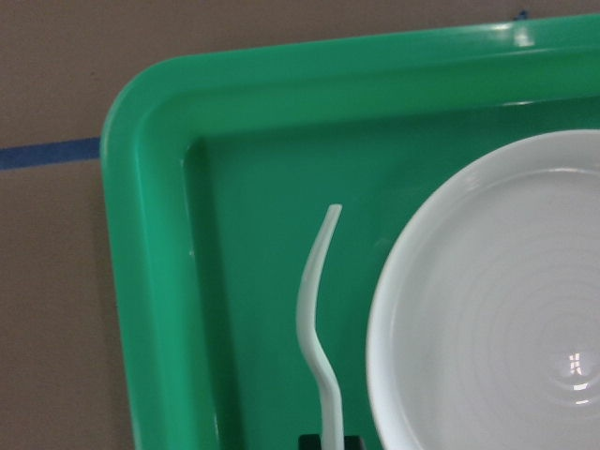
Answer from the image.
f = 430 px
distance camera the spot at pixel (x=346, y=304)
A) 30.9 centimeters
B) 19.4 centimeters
B
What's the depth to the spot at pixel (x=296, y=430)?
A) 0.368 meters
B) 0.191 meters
B
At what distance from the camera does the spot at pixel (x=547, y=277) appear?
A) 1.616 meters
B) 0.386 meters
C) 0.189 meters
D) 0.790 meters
C
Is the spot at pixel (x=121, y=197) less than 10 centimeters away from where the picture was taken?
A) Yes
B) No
B
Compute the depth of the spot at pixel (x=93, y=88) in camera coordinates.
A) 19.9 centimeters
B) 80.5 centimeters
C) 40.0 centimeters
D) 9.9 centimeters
A
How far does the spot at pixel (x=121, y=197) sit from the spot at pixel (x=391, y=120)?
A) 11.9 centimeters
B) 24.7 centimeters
A
